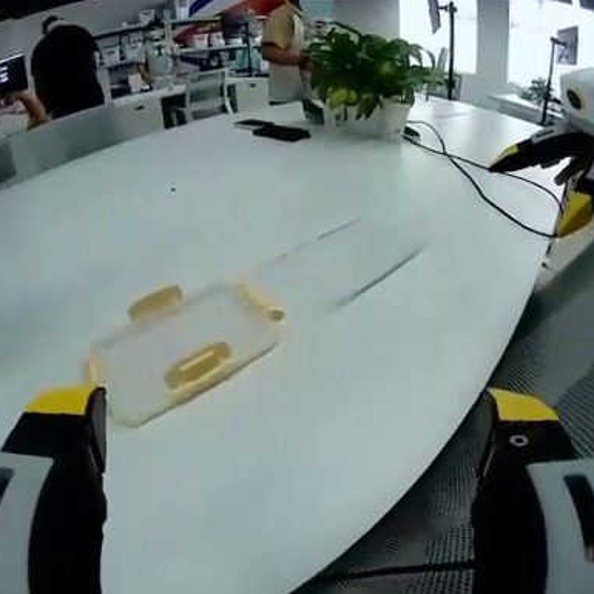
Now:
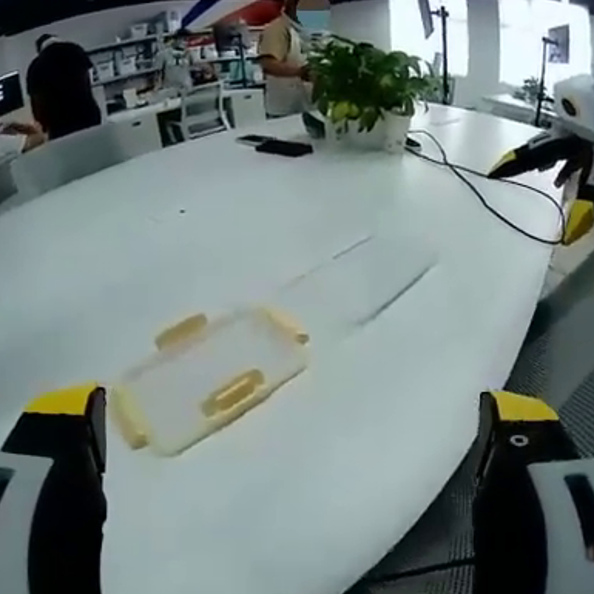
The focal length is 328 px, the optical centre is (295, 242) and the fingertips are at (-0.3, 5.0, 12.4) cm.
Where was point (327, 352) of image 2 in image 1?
[303, 330]
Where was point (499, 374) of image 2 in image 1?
[486, 364]
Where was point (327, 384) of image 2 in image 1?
[300, 363]
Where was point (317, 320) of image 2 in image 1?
[295, 298]
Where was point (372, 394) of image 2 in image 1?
[347, 375]
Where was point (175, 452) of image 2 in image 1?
[138, 423]
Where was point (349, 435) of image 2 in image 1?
[319, 417]
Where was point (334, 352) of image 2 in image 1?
[310, 330]
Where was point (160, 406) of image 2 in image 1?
[125, 375]
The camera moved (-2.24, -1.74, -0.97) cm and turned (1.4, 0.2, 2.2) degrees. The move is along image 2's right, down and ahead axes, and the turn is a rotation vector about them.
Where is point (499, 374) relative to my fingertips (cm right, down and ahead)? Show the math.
In image 1: (486, 364)
Lens distortion: too large to triangulate
Depth by eye ~ 26.0 cm
Right of the camera ~ 20.2 cm
Down from the camera ~ 13.0 cm
Offset = (right, down, depth) - fingertips = (20.2, 13.0, 26.0) - (-0.3, 5.0, 12.4) = (20.5, 8.0, 13.6) cm
Would the fingertips close on that exact spot? no
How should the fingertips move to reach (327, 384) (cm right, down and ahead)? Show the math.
In image 1: (300, 363)
Lens distortion: too large to triangulate
Depth by eye ~ 27.7 cm
Right of the camera ~ 2.9 cm
Down from the camera ~ 12.9 cm
Offset = (right, down, depth) - fingertips = (2.9, 12.9, 27.7) - (-0.3, 5.0, 12.4) = (3.2, 7.9, 15.3) cm
Would the fingertips close on that exact spot? no
